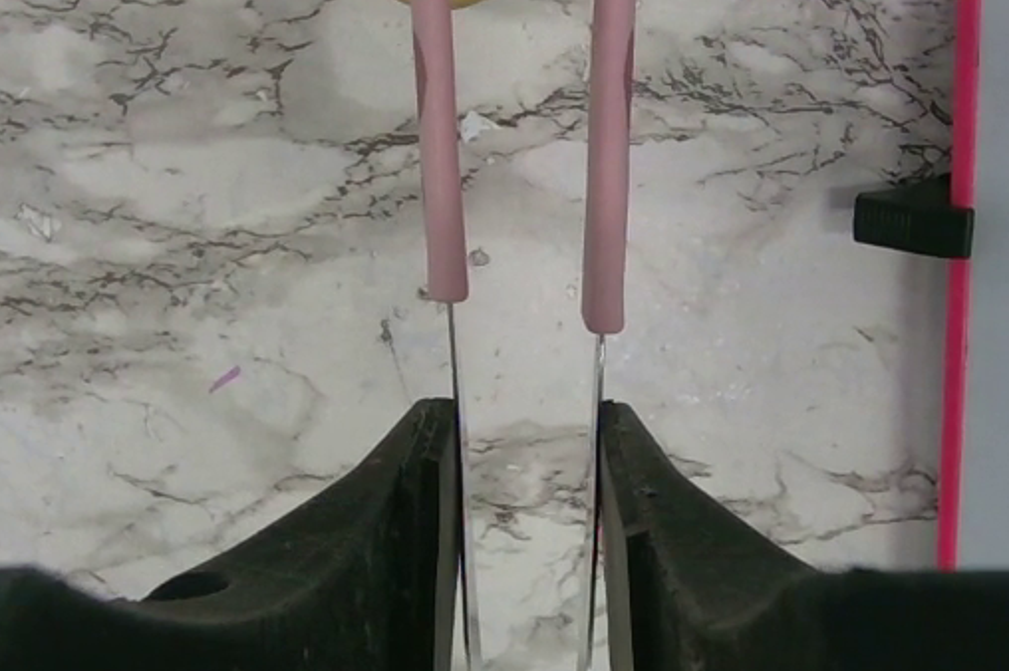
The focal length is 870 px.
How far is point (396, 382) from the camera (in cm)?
26.0
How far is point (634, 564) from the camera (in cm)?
8.1
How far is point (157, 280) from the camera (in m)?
0.244
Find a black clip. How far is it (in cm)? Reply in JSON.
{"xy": [910, 219], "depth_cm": 22.4}
